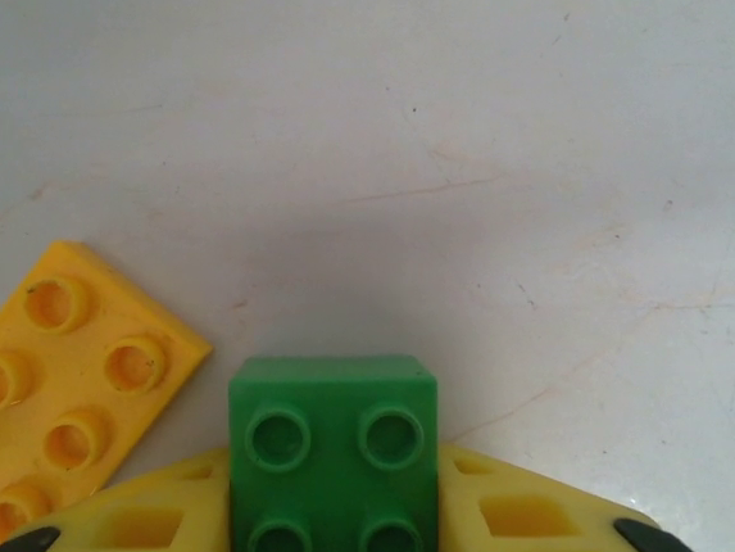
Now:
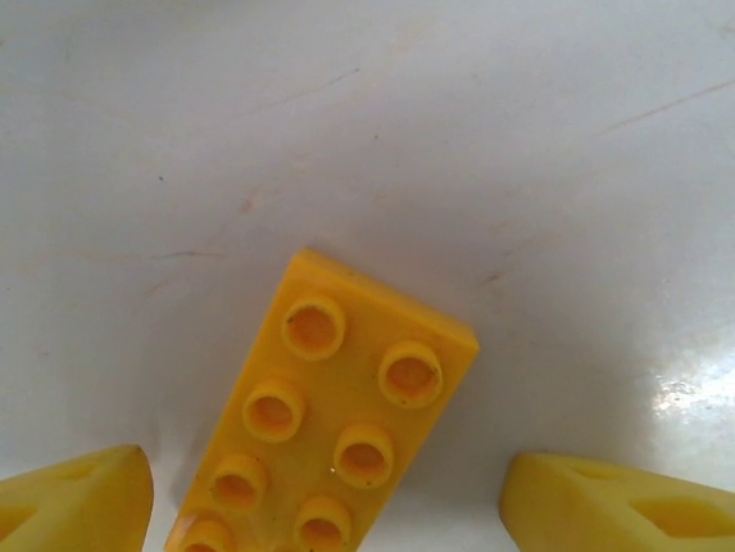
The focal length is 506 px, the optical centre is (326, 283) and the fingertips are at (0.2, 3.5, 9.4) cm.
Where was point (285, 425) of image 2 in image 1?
[0, 396]
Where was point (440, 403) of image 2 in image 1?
[156, 399]
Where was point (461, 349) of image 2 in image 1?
[186, 354]
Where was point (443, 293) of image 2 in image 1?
[194, 309]
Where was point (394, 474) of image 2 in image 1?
[96, 461]
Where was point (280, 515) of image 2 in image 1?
out of view
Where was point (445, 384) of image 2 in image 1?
[162, 380]
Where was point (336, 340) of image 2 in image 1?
[70, 319]
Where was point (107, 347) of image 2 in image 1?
out of view
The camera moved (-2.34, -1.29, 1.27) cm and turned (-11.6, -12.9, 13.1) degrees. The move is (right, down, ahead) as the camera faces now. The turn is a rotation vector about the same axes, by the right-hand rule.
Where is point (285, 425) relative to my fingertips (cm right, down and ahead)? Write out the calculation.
Same point in image 1: (0, 396)
Lens distortion: small
Corrected for the turn = (0, 396) rotated by (11.6, 12.9, -13.1) degrees = (168, 335)
Shift in x = 168 - 285 = -117 px
Pixels from centre = 168 - 326 = -158 px
Depth = (focal length · move right - pixels from centre · move ahead) / shift = (506 · (-2.34) - (-158) · 1.27) / (-117) = (-1184.04 - (-200.66)) / (-117) = -983.38 / (-117) = 8.4 cm
Right of the camera = (x - centre x) · depth / focal length = (285 - 326) · 8.4 / 506 = -0.7 cm
Down from the camera = (y - centre y) · depth / focal length = (425 - 283) · 8.4 / 506 = 2.4 cm
Offset = (right, down, depth) - fingertips = (-0.7, 2.4, 8.4) - (0.2, 3.5, 9.4) = (-0.9, -1.1, -1.0) cm
Would closing now pinch that exact spot? maybe
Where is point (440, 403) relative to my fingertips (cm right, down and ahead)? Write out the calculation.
Same point in image 1: (156, 399)
Lens distortion: small
Corrected for the turn = (156, 399) rotated by (11.6, 12.9, -13.1) degrees = (295, 313)
Shift in x = 295 - 440 = -145 px
Pixels from centre = 295 - 326 = -31 px
Depth = (focal length · move right - pixels from centre · move ahead) / shift = (506 · (-2.34) - (-31) · 1.27) / (-145) = (-1184.04 - (-39.37)) / (-145) = -1144.67 / (-145) = 7.9 cm
Right of the camera = (x - centre x) · depth / focal length = (440 - 326) · 7.9 / 506 = 1.8 cm
Down from the camera = (y - centre y) · depth / focal length = (403 - 283) · 7.9 / 506 = 1.9 cm
Offset = (right, down, depth) - fingertips = (1.8, 1.9, 7.9) - (0.2, 3.5, 9.4) = (1.6, -1.6, -1.5) cm
Would closing now pinch that exact spot? no
